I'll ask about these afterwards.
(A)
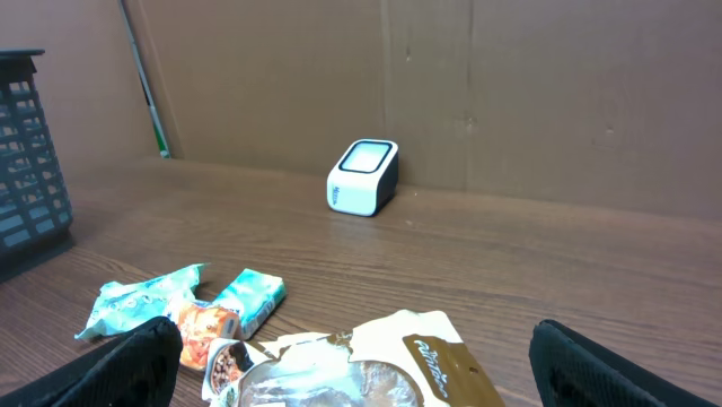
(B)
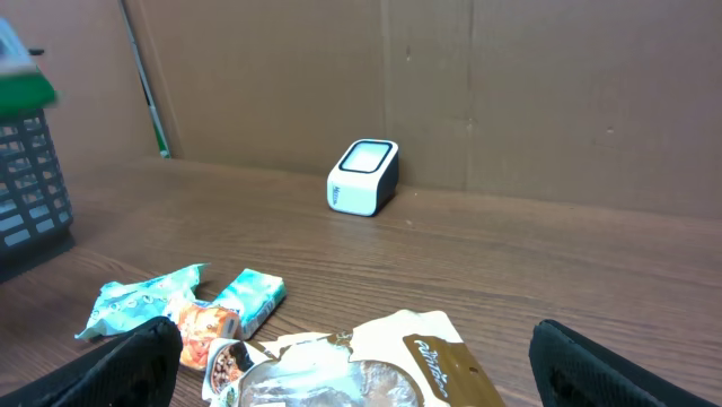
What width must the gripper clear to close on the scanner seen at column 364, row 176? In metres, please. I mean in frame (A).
0.120 metres
